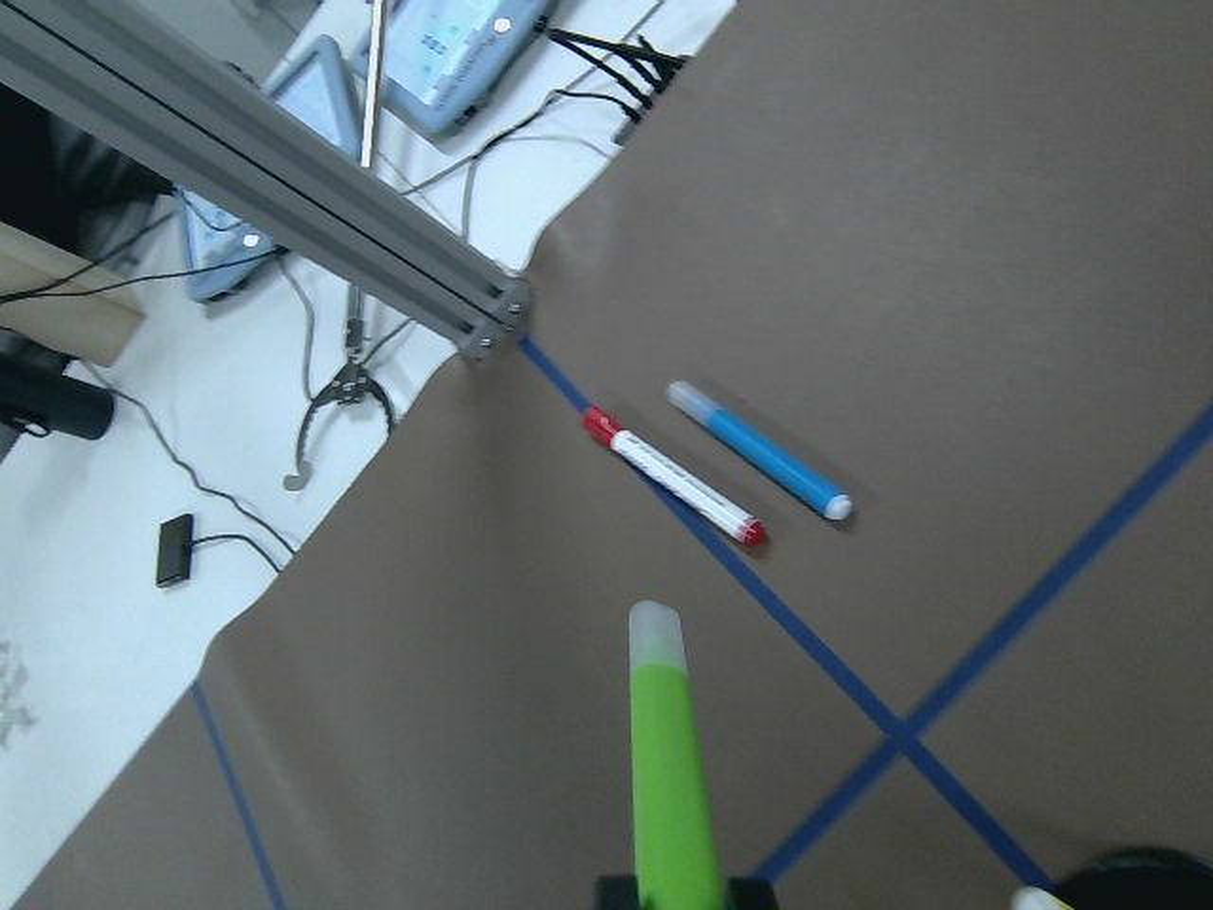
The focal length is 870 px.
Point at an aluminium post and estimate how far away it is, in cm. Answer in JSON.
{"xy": [287, 181], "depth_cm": 47.7}
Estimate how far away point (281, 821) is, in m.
0.622
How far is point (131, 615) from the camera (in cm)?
97.4
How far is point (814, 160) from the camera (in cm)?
54.3
